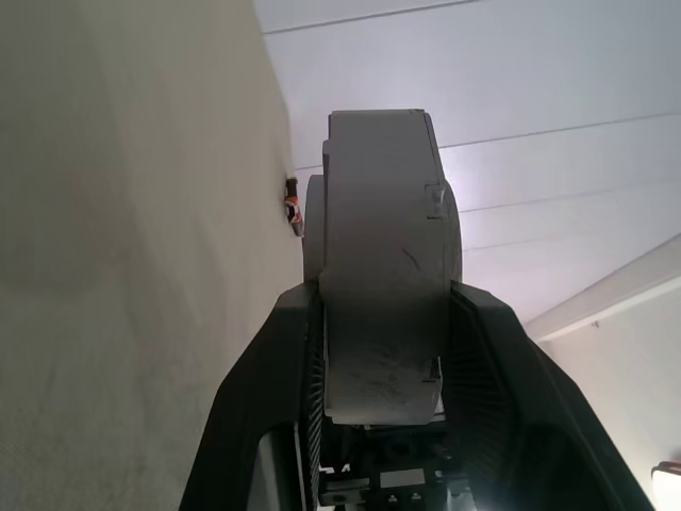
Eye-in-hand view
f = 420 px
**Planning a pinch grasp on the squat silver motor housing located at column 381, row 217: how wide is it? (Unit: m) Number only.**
0.036

